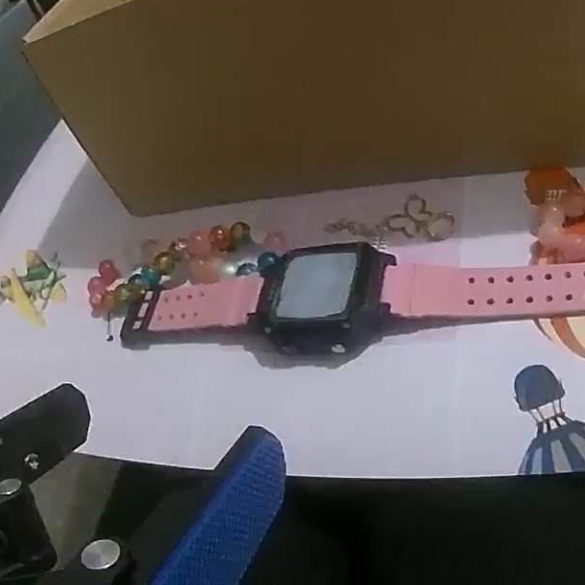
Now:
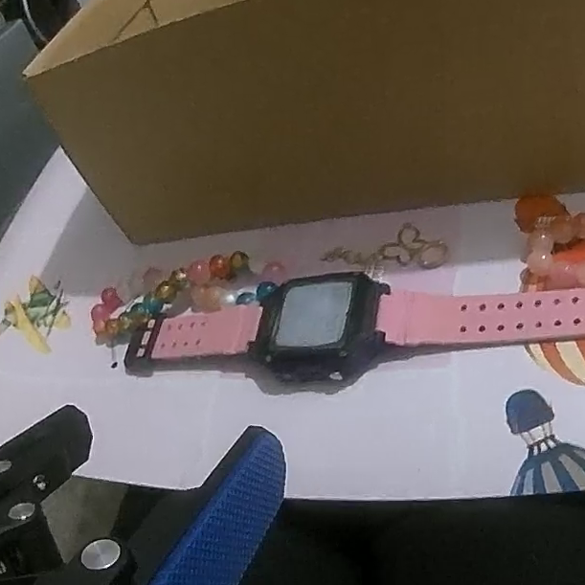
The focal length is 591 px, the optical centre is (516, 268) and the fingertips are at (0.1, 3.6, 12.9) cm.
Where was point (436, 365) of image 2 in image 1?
[442, 338]
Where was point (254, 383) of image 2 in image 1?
[252, 355]
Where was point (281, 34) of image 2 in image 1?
out of view
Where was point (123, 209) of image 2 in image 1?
[122, 179]
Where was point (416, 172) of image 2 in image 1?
[423, 142]
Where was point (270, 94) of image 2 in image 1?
[274, 58]
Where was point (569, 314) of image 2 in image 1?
[580, 288]
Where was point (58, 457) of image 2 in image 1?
[54, 438]
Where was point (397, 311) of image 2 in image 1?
[402, 283]
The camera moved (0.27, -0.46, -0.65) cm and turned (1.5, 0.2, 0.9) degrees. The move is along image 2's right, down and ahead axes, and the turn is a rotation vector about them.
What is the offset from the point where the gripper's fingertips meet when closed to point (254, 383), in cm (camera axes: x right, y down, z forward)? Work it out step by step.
Match in image 1: (252, 355)
Lens distortion: too large to triangulate
Depth ≈ 20.7 cm
Right of the camera ≈ -10.0 cm
Down from the camera ≈ 4.4 cm
From the fingertips = (right, down, depth) - fingertips = (-10.0, 4.4, 20.7) - (0.1, 3.6, 12.9) = (-10.1, 0.8, 7.8) cm
Between the fingers? no
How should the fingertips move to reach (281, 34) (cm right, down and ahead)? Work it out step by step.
Match in image 1: out of view, so can't triangulate
Depth ≈ 17.7 cm
Right of the camera ≈ -7.9 cm
Down from the camera ≈ -7.9 cm
From the fingertips = (right, down, depth) - fingertips = (-7.9, -7.9, 17.7) - (0.1, 3.6, 12.9) = (-8.0, -11.5, 4.8) cm
Between the fingers? no
